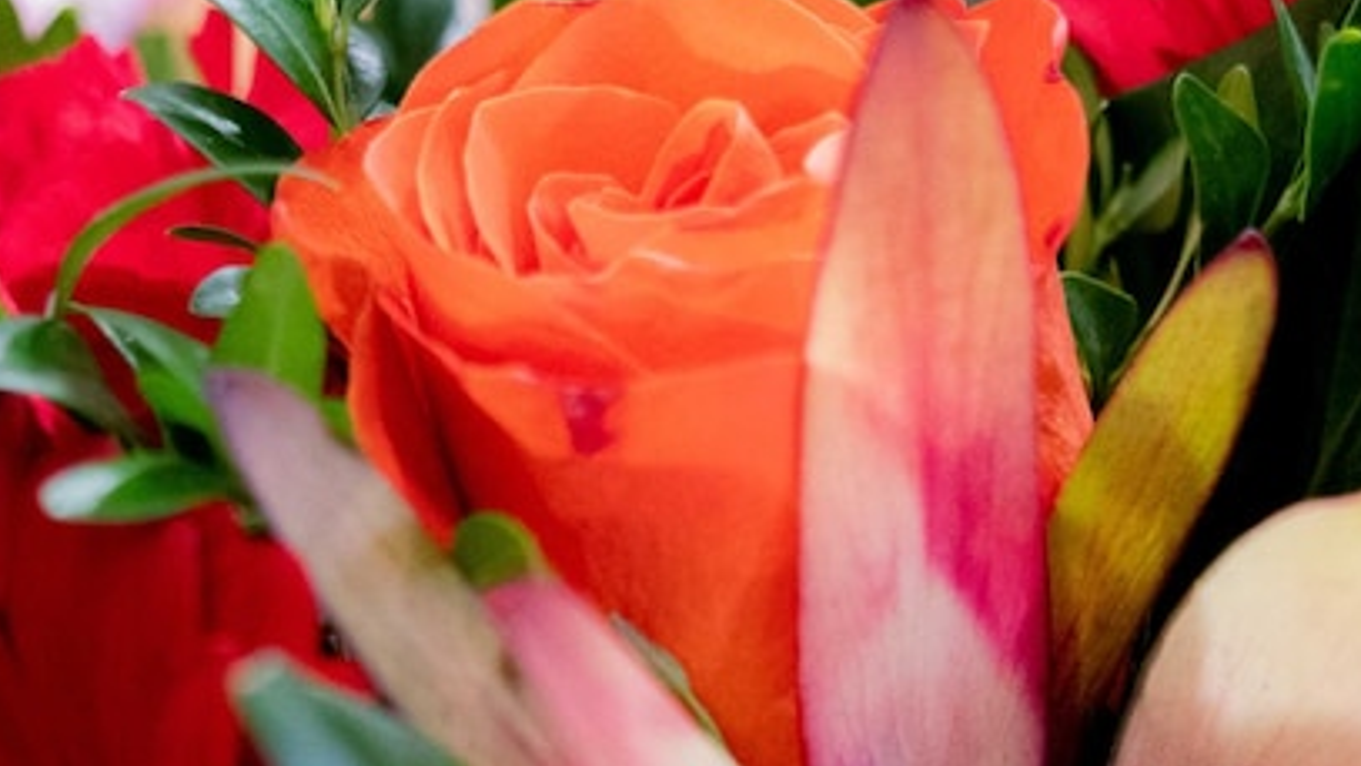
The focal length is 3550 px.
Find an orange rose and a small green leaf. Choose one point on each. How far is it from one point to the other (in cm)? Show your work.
Orange rose: at (643, 296), depth ≈ 22.6 cm
Small green leaf: at (1152, 473), depth ≈ 24.2 cm
Gap in the image plane ≈ 3.6 cm
Depth gap = 24.2 − 22.6 = 1.6 cm
Total distance = √(gap in the image plane² + depth gap²) = √(3.6² + 1.6²) = 3.9 cm
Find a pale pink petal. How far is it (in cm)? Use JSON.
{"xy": [921, 493], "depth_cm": 23.1}
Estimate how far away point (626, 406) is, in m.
0.225
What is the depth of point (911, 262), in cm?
22.4
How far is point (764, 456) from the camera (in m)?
0.229
